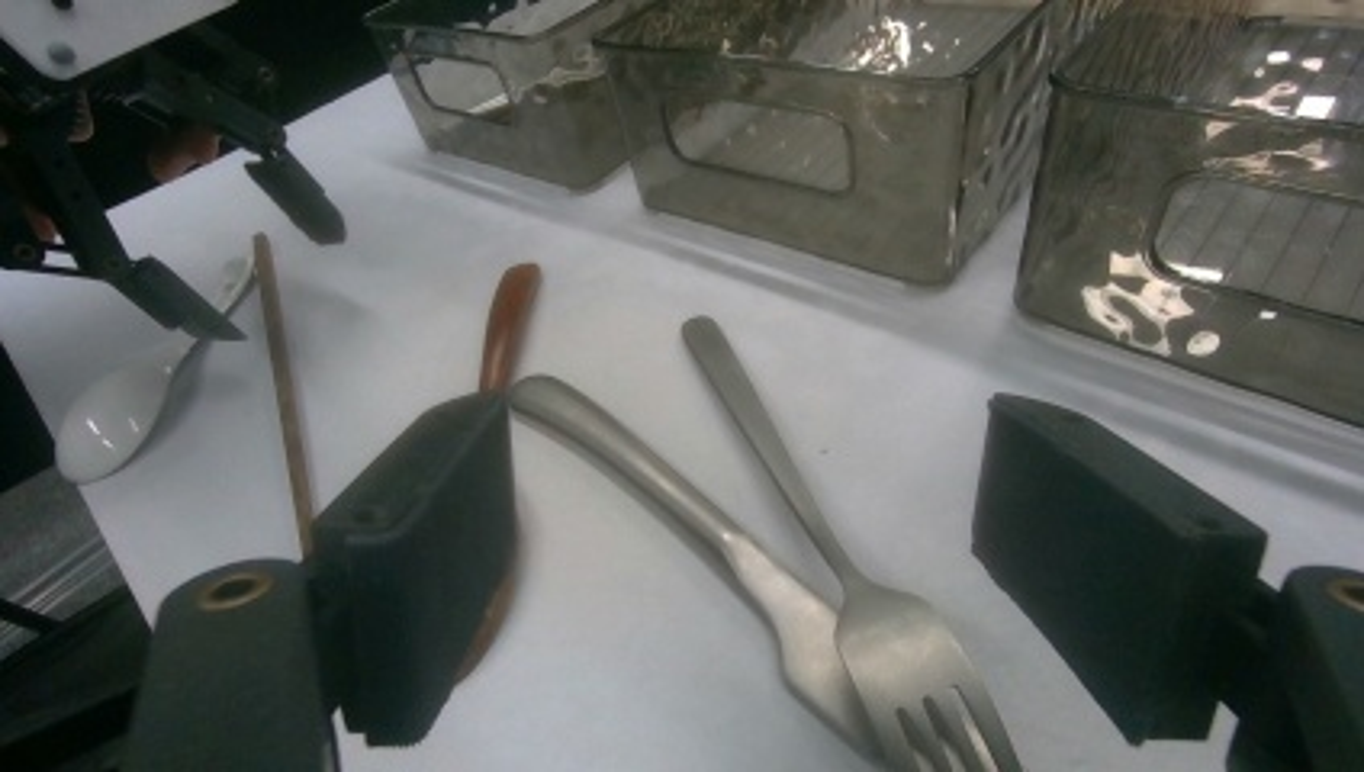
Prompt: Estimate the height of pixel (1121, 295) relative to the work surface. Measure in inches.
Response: It's 1 inch up.

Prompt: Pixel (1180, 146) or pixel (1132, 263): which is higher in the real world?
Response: It's pixel (1180, 146).

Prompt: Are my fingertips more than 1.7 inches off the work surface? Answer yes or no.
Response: Yes.

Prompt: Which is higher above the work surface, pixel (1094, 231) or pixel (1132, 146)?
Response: It's pixel (1132, 146).

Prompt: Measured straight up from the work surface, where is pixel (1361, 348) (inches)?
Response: Its height is 1 inch.

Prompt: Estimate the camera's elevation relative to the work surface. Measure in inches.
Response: The camera is at 7 inches.

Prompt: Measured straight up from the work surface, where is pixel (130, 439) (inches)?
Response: Its height is 0 inches.

